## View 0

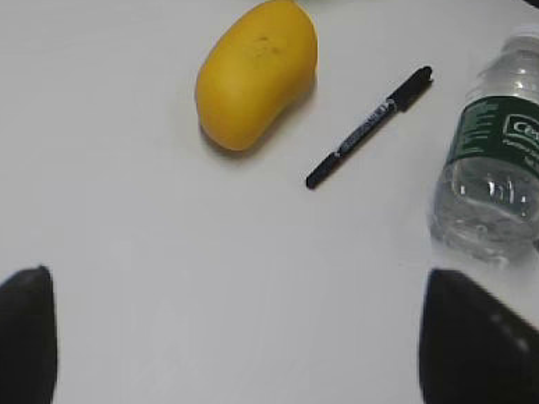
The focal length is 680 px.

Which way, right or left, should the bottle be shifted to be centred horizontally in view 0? left
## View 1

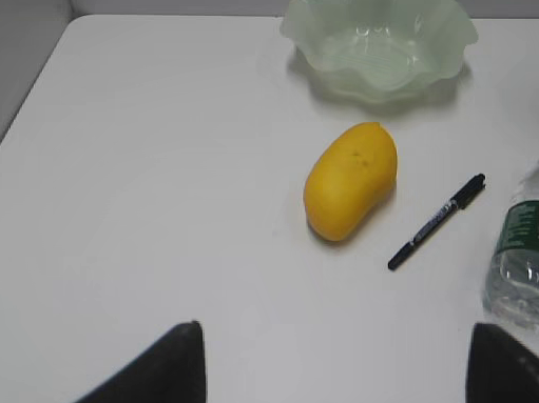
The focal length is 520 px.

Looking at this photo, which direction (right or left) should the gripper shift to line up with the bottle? right
